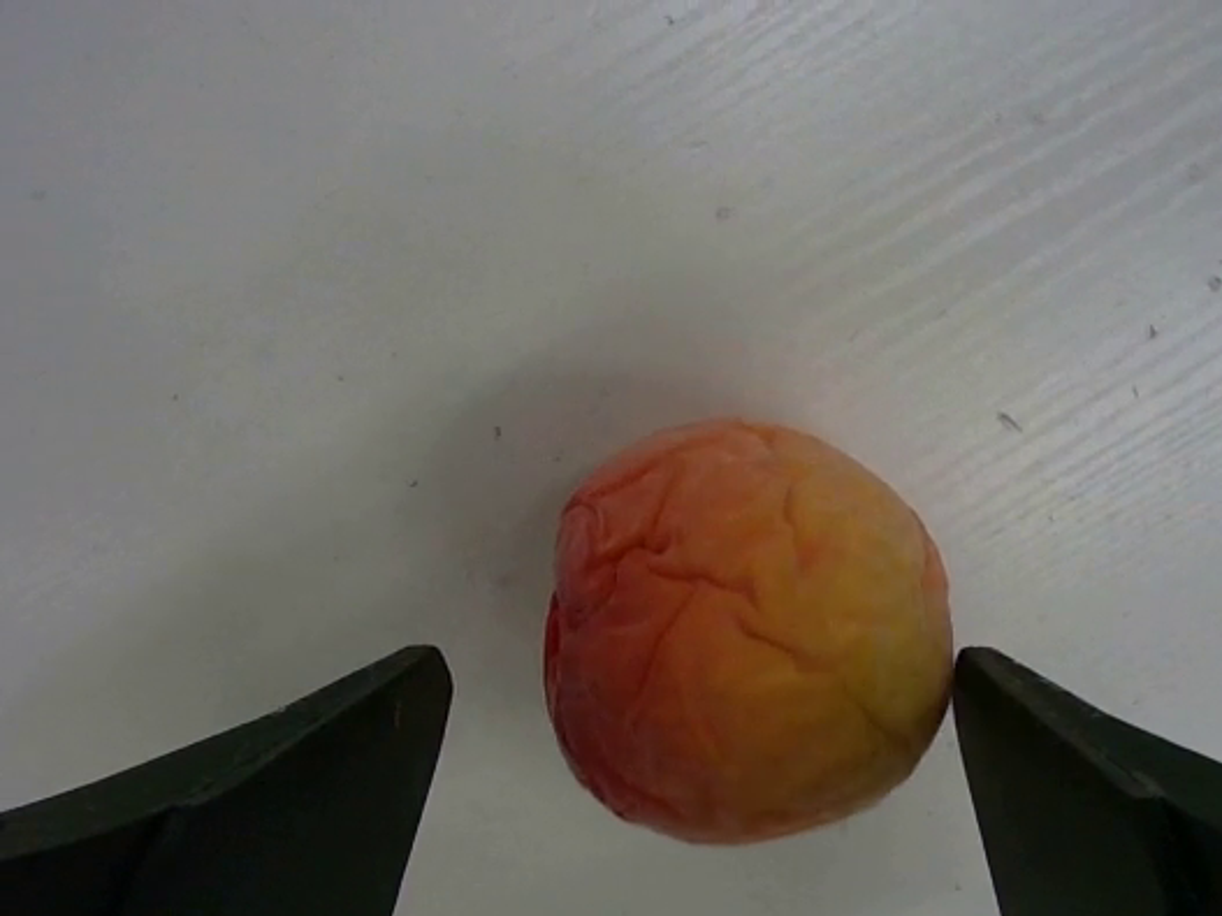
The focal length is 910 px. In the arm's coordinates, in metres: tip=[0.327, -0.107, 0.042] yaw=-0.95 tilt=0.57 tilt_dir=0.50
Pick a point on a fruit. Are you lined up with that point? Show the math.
Fruit: at (750, 638)
Spot straight below the gripper: (695, 670)
Error right in the picture ≈ 0.006 m
Error up in the picture ≈ 0.017 m
Picture right, in the arm's axes = (cos(yaw), sin(yaw)) = (cos(-0.95), sin(-0.95)) = (0.582, -0.813)
Picture up, in the arm's axes = (-sin(yaw), cos(yaw)) = (0.813, 0.582)
Move = error right × picture right + error up × picture up = 0.006 × (0.582, -0.813) + 0.017 × (0.813, 0.582) = (0.017, 0.005) m
Goal = tip + move = (0.327, -0.107) + (0.017, 0.005) = (0.344, -0.102) m
Length of the move = √(0.017² + 0.005²) = 0.018 m
Lined up (within 0.02 m)? 0.018 < 0.02, so yes
